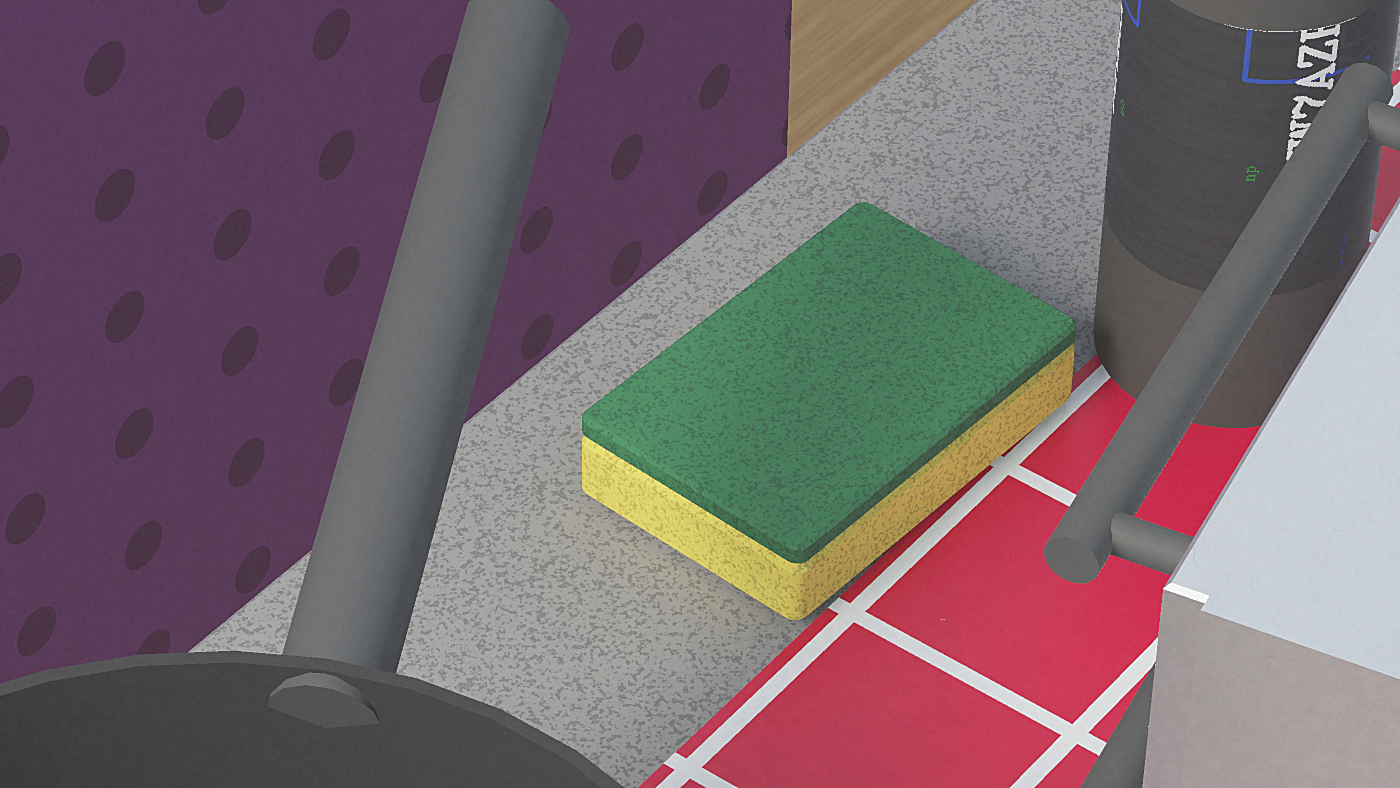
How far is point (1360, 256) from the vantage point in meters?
1.179

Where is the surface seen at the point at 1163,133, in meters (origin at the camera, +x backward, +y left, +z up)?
(-1.145, -0.100, 0.056)

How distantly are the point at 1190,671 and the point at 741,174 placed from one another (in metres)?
0.963

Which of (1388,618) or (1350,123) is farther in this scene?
(1350,123)

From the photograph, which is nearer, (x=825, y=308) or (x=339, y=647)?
(x=339, y=647)

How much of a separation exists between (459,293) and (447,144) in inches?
1.47

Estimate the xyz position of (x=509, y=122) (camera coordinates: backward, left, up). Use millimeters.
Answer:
(-1054, 38, 54)

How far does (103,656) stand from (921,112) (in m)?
0.474

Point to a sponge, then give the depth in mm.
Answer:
(827, 408), 1160 mm

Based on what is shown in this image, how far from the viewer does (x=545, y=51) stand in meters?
1.068

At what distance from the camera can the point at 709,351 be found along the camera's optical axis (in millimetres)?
1173

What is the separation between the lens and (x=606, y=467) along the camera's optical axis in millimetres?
1161

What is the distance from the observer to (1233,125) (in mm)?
1133

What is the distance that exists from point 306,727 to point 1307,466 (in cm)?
20.3

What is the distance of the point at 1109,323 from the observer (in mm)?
1197

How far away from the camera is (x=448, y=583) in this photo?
45.43 inches

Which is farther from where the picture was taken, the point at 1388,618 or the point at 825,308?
the point at 825,308

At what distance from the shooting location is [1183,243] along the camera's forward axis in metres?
1.160
